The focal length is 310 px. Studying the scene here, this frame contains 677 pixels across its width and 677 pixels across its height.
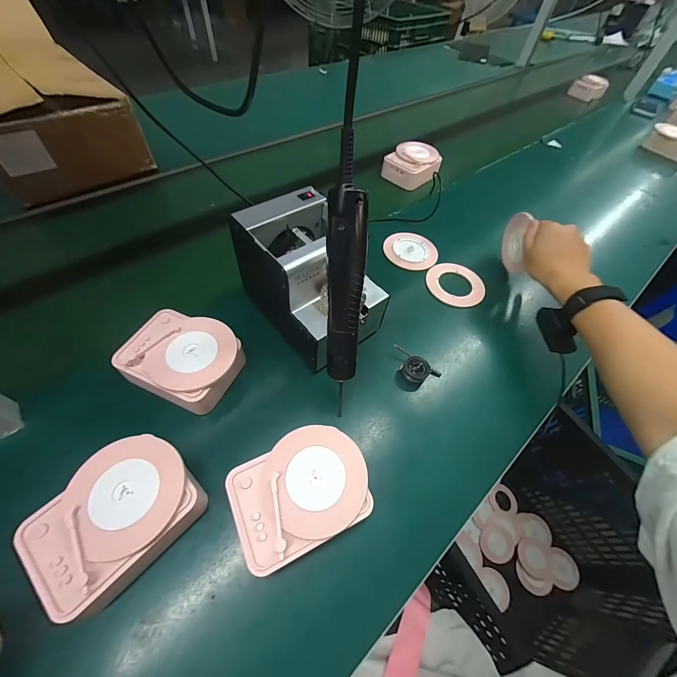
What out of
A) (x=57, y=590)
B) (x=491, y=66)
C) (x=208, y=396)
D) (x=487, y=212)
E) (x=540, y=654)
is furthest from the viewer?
(x=491, y=66)

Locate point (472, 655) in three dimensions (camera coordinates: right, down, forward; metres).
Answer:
(0.160, 0.380, 0.369)

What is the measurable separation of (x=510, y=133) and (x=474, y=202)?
360mm

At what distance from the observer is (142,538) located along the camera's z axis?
0.870ft

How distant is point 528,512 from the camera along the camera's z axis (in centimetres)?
96.5

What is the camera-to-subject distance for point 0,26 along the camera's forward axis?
0.674 m

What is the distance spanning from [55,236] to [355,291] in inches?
28.92

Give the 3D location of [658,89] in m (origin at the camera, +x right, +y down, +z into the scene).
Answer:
(1.161, -0.901, 1.115)

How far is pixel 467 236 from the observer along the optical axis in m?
1.109

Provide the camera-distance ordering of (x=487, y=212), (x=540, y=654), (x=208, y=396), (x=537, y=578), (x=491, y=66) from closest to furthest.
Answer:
(x=208, y=396) → (x=540, y=654) → (x=537, y=578) → (x=487, y=212) → (x=491, y=66)

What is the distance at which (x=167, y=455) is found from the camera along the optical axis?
0.303 m

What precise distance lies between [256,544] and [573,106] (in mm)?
1599

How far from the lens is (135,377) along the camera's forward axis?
0.357 metres

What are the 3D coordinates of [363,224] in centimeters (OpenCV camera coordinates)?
(2.4, -10.8, 29.0)

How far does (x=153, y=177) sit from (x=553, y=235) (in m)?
0.774

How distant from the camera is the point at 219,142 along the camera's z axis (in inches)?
40.63

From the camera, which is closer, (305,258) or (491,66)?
(305,258)

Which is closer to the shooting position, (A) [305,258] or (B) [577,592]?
(A) [305,258]

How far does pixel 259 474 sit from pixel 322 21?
5.579ft

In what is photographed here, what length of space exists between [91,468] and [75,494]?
0.073 ft

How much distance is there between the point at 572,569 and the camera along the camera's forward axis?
868mm

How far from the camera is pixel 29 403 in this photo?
35.6cm

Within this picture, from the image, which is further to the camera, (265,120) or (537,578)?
(265,120)
